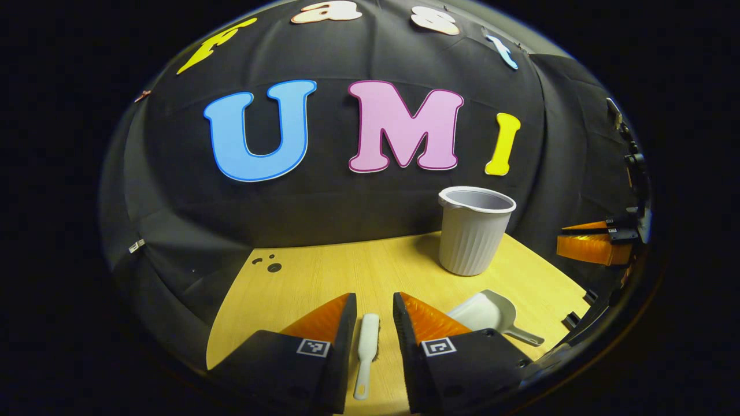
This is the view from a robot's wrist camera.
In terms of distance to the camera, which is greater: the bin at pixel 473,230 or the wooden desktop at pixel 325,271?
the wooden desktop

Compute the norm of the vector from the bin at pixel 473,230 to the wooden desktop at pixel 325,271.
about 470 mm

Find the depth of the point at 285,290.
about 467 mm

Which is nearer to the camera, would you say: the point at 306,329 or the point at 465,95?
the point at 306,329

